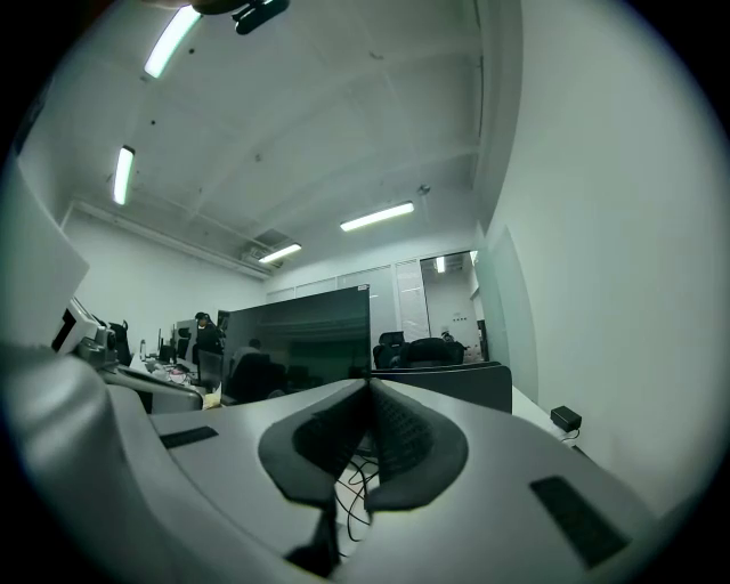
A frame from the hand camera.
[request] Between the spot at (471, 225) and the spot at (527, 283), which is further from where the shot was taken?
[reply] The spot at (471, 225).
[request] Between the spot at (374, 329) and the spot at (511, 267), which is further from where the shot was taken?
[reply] The spot at (374, 329).
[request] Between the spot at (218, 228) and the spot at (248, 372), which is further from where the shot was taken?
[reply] The spot at (218, 228).
